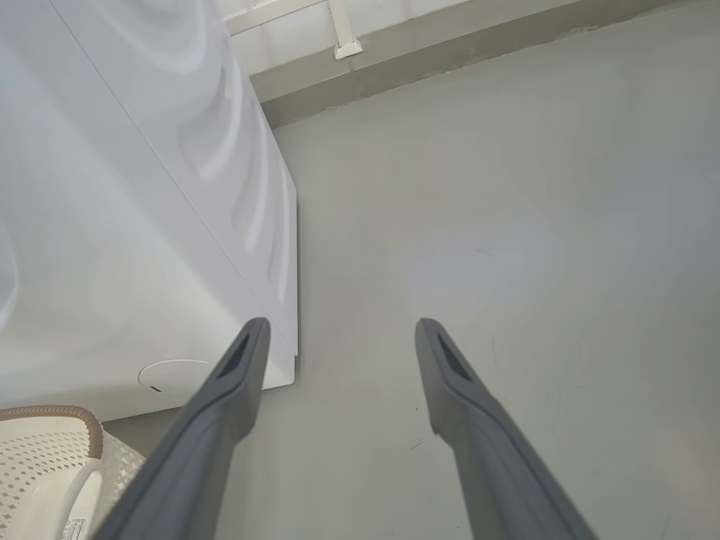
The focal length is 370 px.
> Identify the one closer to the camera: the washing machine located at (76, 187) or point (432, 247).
The washing machine located at (76, 187)
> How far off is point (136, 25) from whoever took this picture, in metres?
0.253 m
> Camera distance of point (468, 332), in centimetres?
43.7 cm
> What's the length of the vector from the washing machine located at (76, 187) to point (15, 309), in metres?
0.156 m
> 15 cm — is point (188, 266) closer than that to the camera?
No
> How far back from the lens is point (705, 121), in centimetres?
55.6 cm
